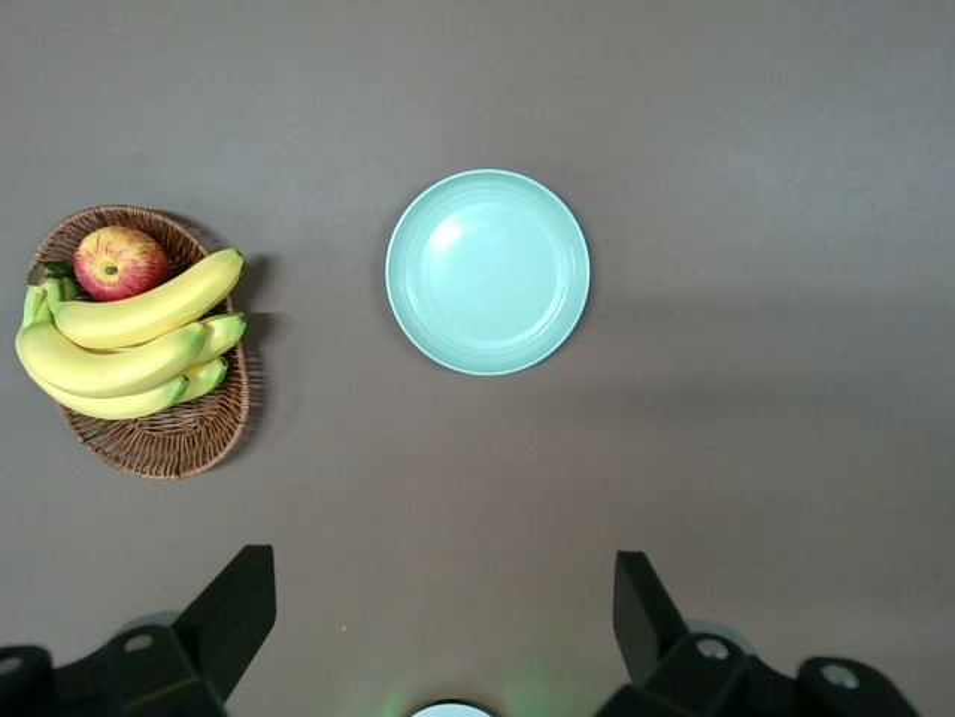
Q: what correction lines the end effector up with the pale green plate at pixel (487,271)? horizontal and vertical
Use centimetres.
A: right 1.4; up 11.9
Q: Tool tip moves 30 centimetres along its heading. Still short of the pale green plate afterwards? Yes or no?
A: Yes
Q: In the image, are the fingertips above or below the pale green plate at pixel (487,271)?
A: Below
